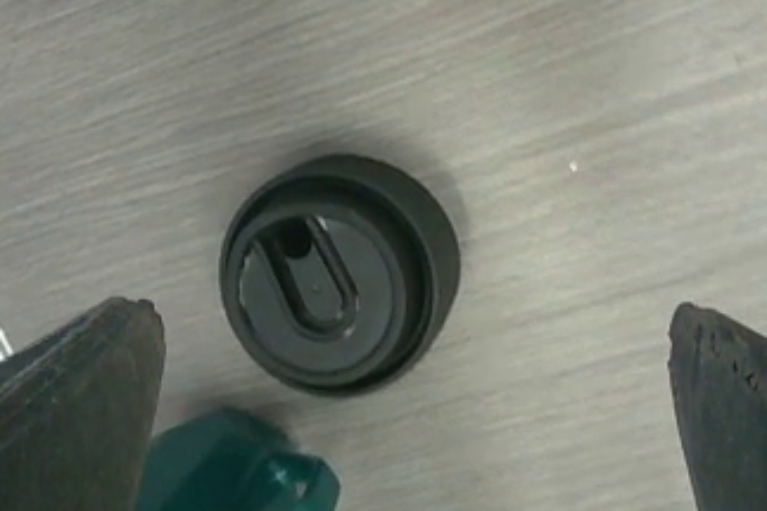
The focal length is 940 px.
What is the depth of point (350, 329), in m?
0.341
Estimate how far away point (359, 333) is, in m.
0.340
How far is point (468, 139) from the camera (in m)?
0.357
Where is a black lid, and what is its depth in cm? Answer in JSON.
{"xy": [340, 257], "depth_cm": 33.6}
